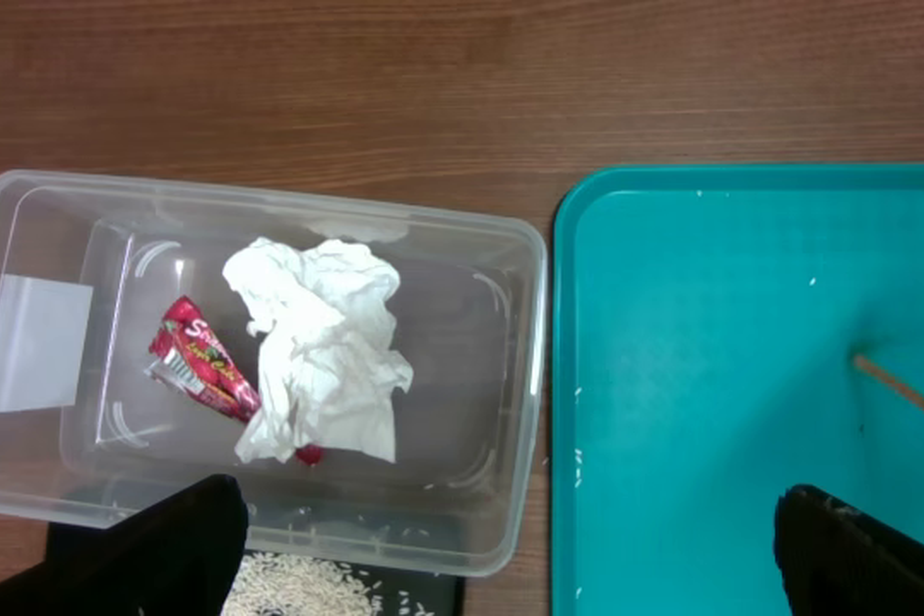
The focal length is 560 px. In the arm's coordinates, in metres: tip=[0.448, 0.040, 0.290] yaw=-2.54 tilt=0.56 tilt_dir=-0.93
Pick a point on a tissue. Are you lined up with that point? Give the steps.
Tissue: at (315, 291)
Spot straight below the gripper: (521, 413)
Error right in the image ≈ -0.131 m
Error up in the image ≈ 0.071 m
Image right, in the arm's axes = (cos(yaw), sin(yaw)) = (cos(-2.54), sin(-2.54)) = (-0.824, -0.566)
Image up, in the arm's axes = (-sin(yaw), cos(yaw)) = (0.566, -0.824)
Move = error right × image right + error up × image up = -0.131 × (-0.824, -0.566) + 0.071 × (0.566, -0.824) = (0.148, 0.016) m
Target = tip + move = (0.448, 0.040) + (0.148, 0.016) = (0.596, 0.056) m
Length of the move = √(0.148² + 0.016²) = 0.149 m
Lined up (within 0.02 m)? 0.149 ≥ 0.02, so no
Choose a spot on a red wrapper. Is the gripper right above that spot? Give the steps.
Red wrapper: at (194, 368)
Spot straight below the gripper: (521, 413)
Error right in the image ≈ -0.210 m
Error up in the image ≈ 0.021 m
Image right, in the arm's axes = (cos(yaw), sin(yaw)) = (cos(-2.54), sin(-2.54)) = (-0.824, -0.566)
Image up, in the arm's axes = (-sin(yaw), cos(yaw)) = (0.566, -0.824)
Move = error right × image right + error up × image up = -0.210 × (-0.824, -0.566) + 0.021 × (0.566, -0.824) = (0.185, 0.102) m
Target = tip + move = (0.448, 0.040) + (0.185, 0.102) = (0.633, 0.142) m
Length of the move = √(0.185² + 0.102²) = 0.211 m
Lined up (within 0.02 m)? 0.211 ≥ 0.02, so no
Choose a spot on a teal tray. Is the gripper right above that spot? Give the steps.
Teal tray: at (741, 272)
Spot straight below the gripper: (521, 413)
Error right in the image ≈ 0.152 m
Error up in the image ≈ 0.091 m
Image right, in the arm's axes = (cos(yaw), sin(yaw)) = (cos(-2.54), sin(-2.54)) = (-0.824, -0.566)
Image up, in the arm's axes = (-sin(yaw), cos(yaw)) = (0.566, -0.824)
Move = error right × image right + error up × image up = 0.152 × (-0.824, -0.566) + 0.091 × (0.566, -0.824) = (-0.074, -0.161) m
Target = tip + move = (0.448, 0.040) + (-0.074, -0.161) = (0.374, -0.121) m
Length of the move = √((-0.074)² + (-0.161)²) = 0.177 m
Lined up (within 0.02 m)? 0.177 ≥ 0.02, so no
